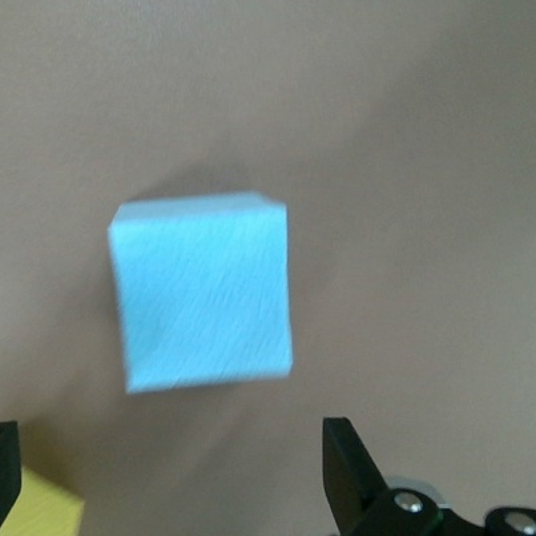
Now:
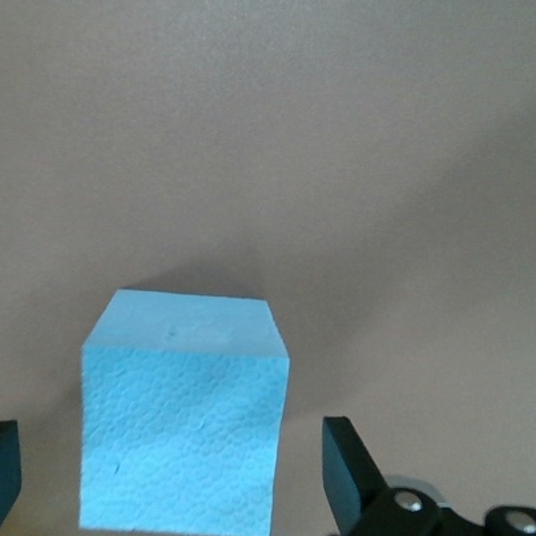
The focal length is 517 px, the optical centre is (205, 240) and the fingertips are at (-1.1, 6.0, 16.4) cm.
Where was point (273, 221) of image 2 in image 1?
[248, 123]
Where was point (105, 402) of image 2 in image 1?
[136, 272]
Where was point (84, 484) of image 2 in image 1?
[128, 350]
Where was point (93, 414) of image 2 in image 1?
[128, 284]
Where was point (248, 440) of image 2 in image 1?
[261, 286]
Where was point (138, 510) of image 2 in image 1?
[179, 363]
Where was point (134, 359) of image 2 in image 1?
[156, 230]
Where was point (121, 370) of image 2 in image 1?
[146, 241]
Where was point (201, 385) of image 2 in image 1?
[215, 244]
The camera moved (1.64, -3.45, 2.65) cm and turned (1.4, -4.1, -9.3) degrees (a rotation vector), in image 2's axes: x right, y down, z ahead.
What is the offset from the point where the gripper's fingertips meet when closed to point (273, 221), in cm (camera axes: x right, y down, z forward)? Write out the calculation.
Same point in image 1: (248, 123)
Lens distortion: small
Without the rotation = (248, 123) rotated by (-1.4, 4.1, 9.3) degrees = (303, 147)
Disparity in y = 147 - 221 = -74 px
Pixels from centre = 147 - 240 = -93 px
Depth = (focal length * move down - pixels from centre * move ahead) / disparity = (517 * (-3.45) - (-93) * 2.65) / (-74) = (-1783.65 - (-246.45)) / (-74) = -1537.2 / (-74) = 20.8 cm
Right of the camera = (x - centre x) * depth / focal length = (273 - 205) * 20.8 / 517 = 2.7 cm
Down from the camera = (y - centre y) * depth / focal length = (221 - 240) * 20.8 / 517 = -0.8 cm
Offset = (right, down, depth) - fingertips = (2.7, -0.8, 20.8) - (-1.1, 6.0, 16.4) = (3.8, -6.8, 4.4) cm
If I closed now, would that point be between the fingertips? no
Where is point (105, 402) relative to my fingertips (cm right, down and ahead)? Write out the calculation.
Same point in image 1: (136, 272)
Lens distortion: small
Without the rotation = (136, 272) rotated by (-1.4, 4.1, 9.3) degrees = (168, 276)
Disparity in y = 276 - 402 = -126 px
Pixels from centre = 276 - 240 = 36 px
Depth = (focal length * move down - pixels from centre * move ahead) / disparity = (517 * (-3.45) - 36 * 2.65) / (-126) = (-1783.65 - 95.4) / (-126) = -1879.05 / (-126) = 14.9 cm
Right of the camera = (x - centre x) * depth / focal length = (105 - 205) * 14.9 / 517 = -2.9 cm
Down from the camera = (y - centre y) * depth / focal length = (402 - 240) * 14.9 / 517 = 4.7 cm
Offset = (right, down, depth) - fingertips = (-2.9, 4.7, 14.9) - (-1.1, 6.0, 16.4) = (-1.8, -1.3, -1.5) cm
If I closed now, would that point be between the fingertips? maybe
